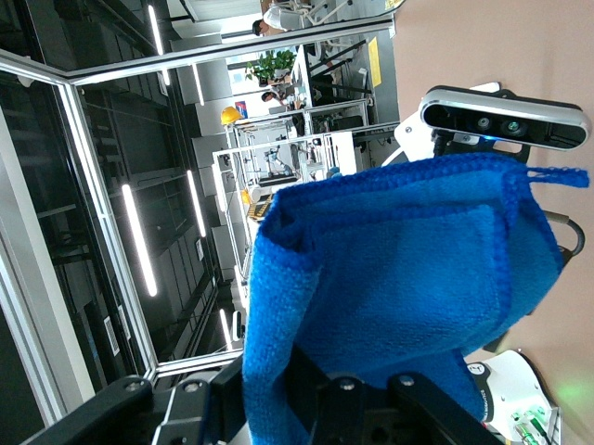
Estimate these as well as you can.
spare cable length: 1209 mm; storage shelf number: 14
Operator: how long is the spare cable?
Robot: the spare cable is 1209 mm long.
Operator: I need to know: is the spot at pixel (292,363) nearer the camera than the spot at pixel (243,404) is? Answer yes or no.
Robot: No.
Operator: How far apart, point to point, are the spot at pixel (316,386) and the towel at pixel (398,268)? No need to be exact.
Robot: About 0.05 metres.
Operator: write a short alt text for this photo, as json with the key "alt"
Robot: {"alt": "a blue cloth held in a black gripper, with a tan surface on the right and a lab space with ceiling lights behind"}
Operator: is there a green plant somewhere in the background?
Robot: yes, there's a leafy green plant near the top of the photo.
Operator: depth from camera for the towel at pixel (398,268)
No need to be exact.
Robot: About 0.14 metres.
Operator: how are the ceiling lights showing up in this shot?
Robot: as bright white strips
